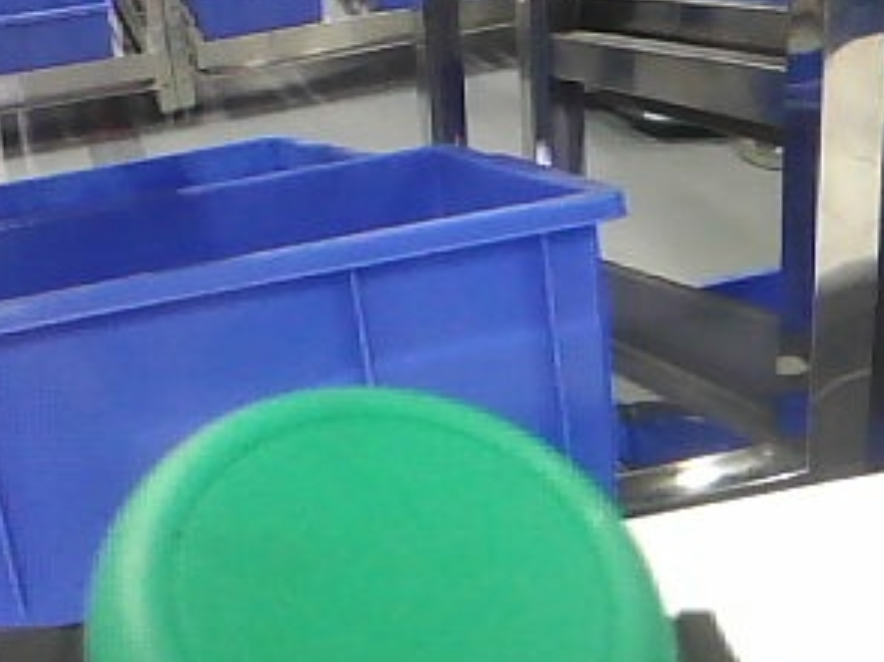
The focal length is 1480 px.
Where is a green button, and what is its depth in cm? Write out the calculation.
Pixel: (385, 651)
Edges: (88, 653), (672, 653)
Span in pixels = 672 - 88 = 584 px
Physical span: about 3.4 cm
Depth = focal length * physical span / span in pixels = 1480 * 3.4 / 584 = 8.6 cm
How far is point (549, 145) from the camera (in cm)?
145.2
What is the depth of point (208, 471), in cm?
9.3
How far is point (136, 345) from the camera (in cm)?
71.4
